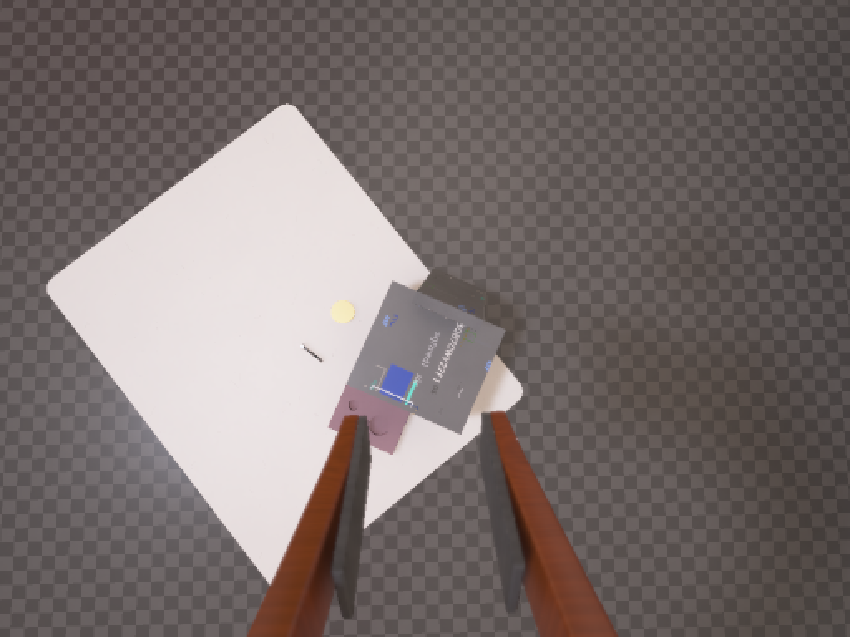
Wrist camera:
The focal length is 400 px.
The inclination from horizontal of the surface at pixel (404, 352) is 0°.
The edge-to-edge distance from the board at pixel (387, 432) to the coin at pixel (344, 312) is 5.6 centimetres.
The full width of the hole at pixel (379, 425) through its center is 2.0 centimetres.
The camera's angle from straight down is 4°.
